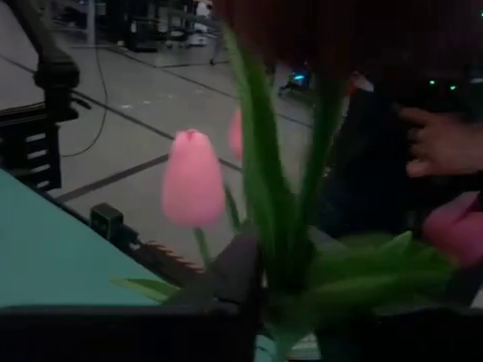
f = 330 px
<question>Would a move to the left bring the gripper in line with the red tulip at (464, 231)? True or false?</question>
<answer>false</answer>
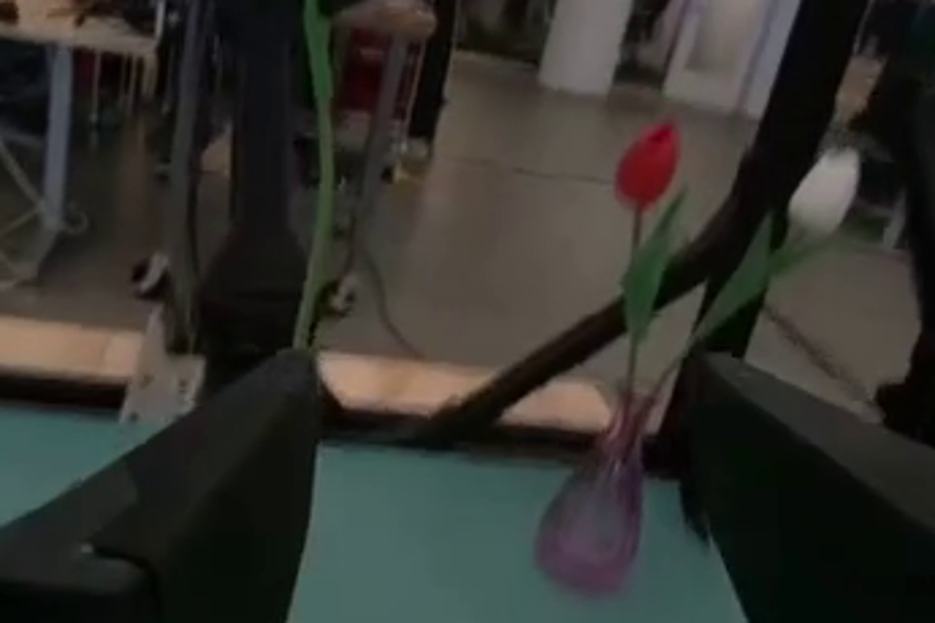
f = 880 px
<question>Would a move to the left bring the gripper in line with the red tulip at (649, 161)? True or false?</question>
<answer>false</answer>
